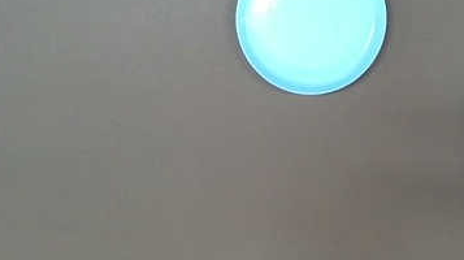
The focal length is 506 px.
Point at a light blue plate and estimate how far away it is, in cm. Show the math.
Position in the image: (311, 18)
Edge pixels: (235, 18), (386, 18)
Apparent size = 386 - 235 = 151 px
Physical size ~ 18.7 cm
Depth = focal length * physical size / apparent size = 506 * 18.7 / 151 = 62.7 cm
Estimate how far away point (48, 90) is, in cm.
66.5
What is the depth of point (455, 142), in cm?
65.3
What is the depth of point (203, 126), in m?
0.664
